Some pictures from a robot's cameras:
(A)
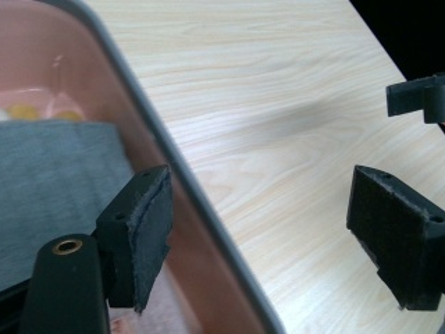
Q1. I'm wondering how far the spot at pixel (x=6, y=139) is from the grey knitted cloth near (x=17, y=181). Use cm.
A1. 3.0

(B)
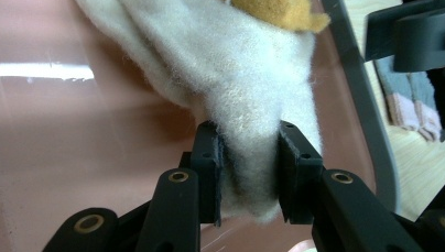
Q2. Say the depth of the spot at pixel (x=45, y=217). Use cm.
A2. 12.1

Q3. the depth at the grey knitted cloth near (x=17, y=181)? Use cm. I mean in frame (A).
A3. 15.5

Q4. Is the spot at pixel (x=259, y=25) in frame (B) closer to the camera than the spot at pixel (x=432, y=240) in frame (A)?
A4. No

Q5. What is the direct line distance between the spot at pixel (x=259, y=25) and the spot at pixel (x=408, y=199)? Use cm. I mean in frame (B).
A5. 39.6

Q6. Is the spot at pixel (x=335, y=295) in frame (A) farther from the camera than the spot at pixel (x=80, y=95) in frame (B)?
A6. Yes

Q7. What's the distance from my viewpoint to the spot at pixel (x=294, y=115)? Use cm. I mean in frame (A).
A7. 36.3

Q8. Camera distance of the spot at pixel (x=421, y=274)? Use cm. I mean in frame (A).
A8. 6.2

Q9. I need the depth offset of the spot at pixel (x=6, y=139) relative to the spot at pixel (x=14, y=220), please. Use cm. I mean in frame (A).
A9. 2.8

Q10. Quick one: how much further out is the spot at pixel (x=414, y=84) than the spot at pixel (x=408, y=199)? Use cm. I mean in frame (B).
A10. 8.8

